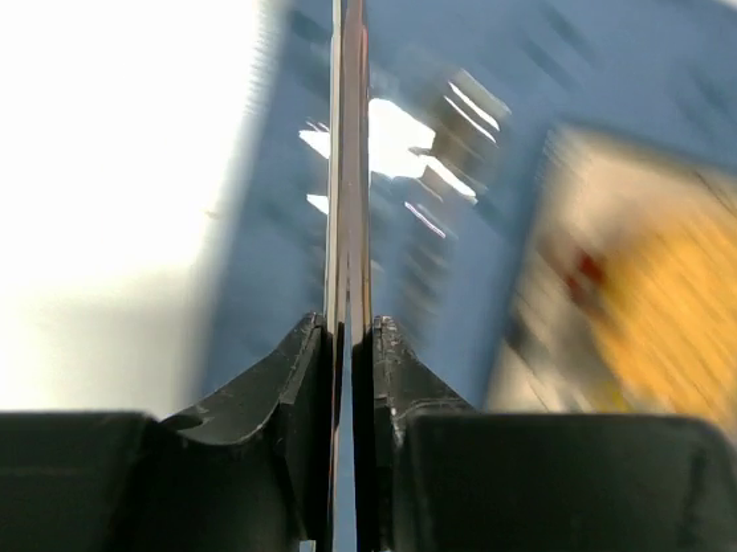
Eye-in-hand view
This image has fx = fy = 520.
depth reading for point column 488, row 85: 30 centimeters
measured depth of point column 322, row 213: 29 centimeters
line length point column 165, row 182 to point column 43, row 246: 7 centimeters
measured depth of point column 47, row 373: 27 centimeters
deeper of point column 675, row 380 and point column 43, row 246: Point column 675, row 380
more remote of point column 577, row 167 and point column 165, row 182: Point column 577, row 167
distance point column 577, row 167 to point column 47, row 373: 32 centimeters
